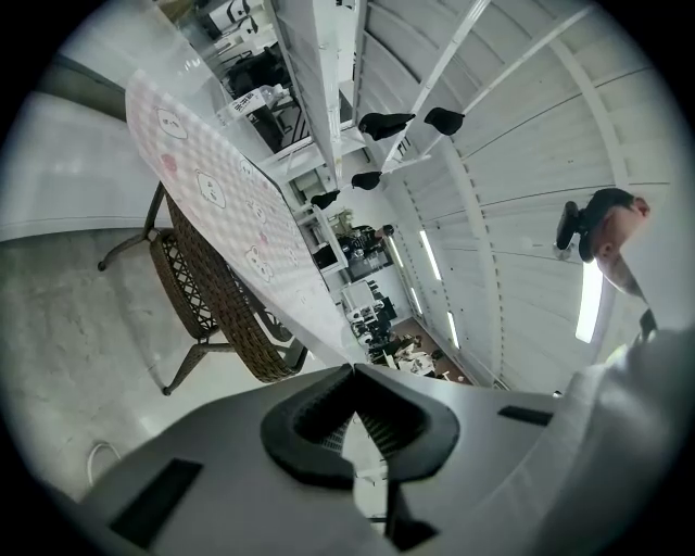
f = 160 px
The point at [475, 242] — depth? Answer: 200.8 cm.
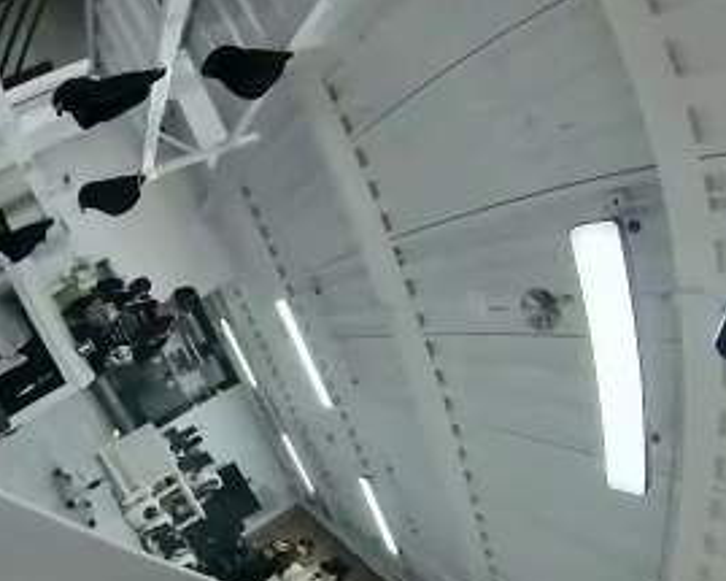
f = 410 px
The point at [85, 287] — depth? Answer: 199.4 cm.
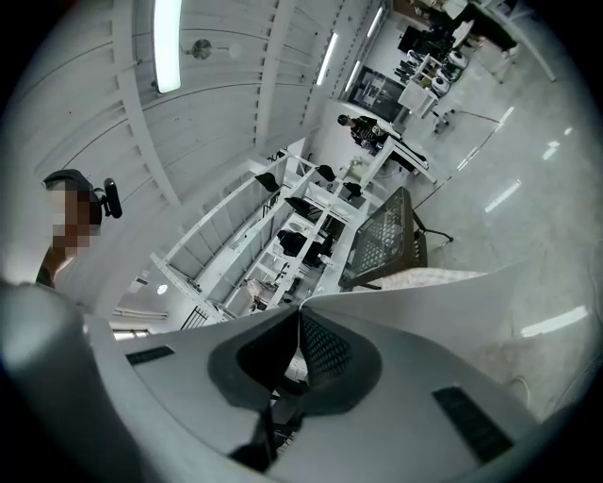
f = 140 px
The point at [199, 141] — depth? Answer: 137.1 cm.
